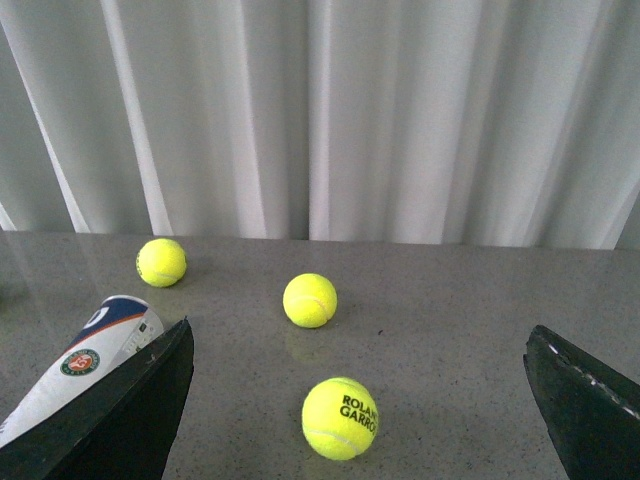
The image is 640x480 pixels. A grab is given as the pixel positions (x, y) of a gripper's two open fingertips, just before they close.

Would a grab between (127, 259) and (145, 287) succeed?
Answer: No

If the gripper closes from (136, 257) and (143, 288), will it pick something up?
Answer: No

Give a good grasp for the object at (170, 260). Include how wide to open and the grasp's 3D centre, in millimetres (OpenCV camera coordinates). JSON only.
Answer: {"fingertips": [[132, 264], [191, 263]], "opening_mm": 85, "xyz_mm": [-228, 28, 571]}

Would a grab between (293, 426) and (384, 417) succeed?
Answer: Yes

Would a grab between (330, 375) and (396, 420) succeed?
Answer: No

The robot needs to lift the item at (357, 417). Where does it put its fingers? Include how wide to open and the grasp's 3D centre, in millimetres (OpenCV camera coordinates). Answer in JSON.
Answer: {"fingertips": [[290, 416], [388, 425]], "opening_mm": 87, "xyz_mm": [17, 157, 353]}

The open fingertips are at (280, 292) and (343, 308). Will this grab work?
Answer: Yes

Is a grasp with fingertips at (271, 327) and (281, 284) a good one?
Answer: No

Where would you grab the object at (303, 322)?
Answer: [[279, 310], [341, 297]]

